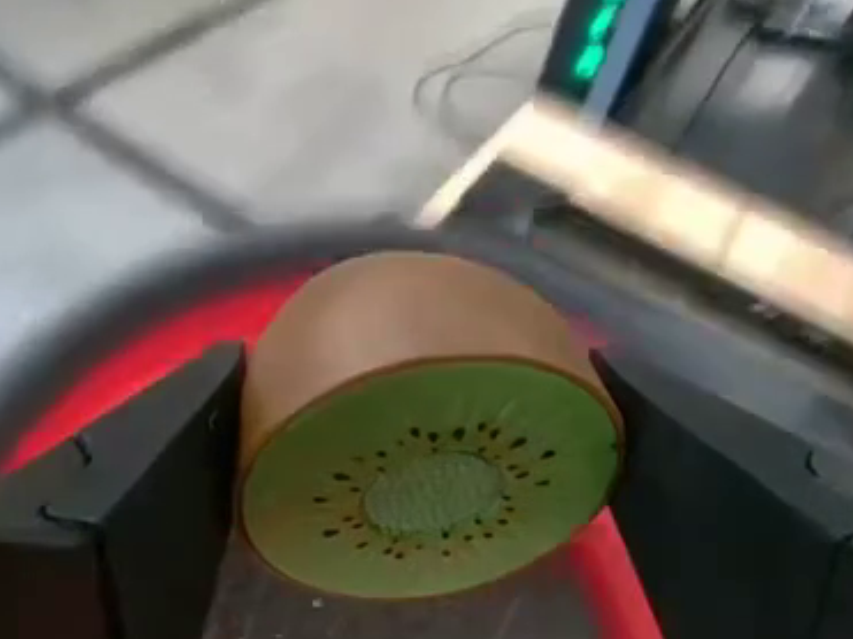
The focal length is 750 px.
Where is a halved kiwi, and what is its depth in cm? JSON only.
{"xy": [433, 419], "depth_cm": 8.2}
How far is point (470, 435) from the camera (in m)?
0.09
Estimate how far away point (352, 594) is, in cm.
10.1
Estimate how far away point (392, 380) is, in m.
0.08
